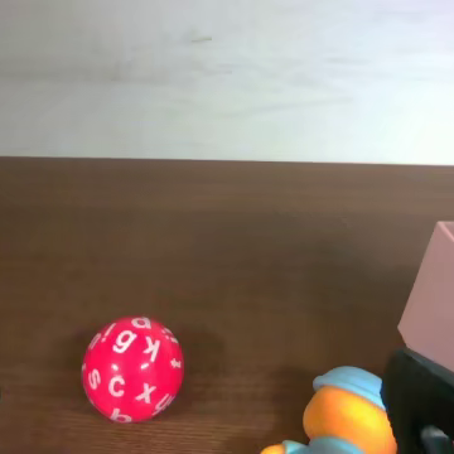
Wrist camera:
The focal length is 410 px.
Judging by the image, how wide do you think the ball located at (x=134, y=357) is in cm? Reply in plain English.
About 6.1 cm across.
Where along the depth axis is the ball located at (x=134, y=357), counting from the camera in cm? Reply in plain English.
It's roughly 23.9 cm from the lens.
